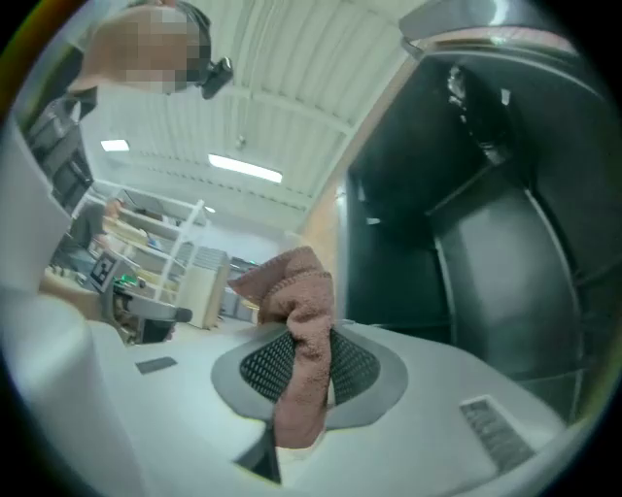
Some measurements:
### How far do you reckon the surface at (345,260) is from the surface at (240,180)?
Best guess: 3012 mm.

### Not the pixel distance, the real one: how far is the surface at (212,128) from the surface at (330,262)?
Somewhere around 2627 mm.

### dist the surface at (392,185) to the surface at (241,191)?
About 3167 mm apart.

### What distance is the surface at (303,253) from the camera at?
The surface at (303,253) sits about 103 mm away.

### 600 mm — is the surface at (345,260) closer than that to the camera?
Yes

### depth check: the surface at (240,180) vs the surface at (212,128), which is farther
The surface at (240,180) is farther.

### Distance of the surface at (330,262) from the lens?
The depth is 1160 mm.

